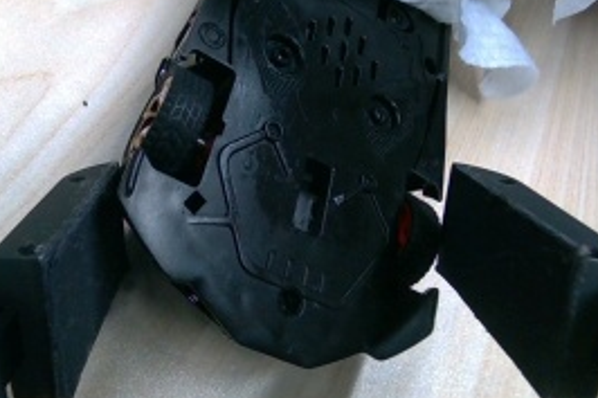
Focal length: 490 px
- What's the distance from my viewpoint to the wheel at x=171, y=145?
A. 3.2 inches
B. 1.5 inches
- A
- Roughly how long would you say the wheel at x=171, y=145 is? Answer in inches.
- 0.7 inches
